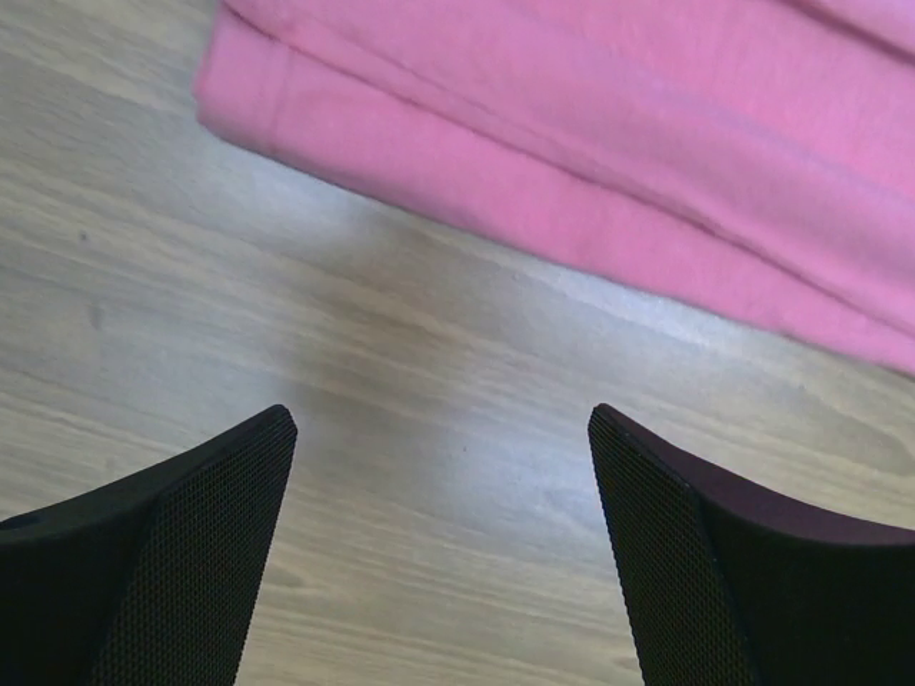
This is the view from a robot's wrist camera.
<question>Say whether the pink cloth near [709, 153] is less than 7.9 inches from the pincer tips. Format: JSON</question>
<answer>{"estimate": true}</answer>
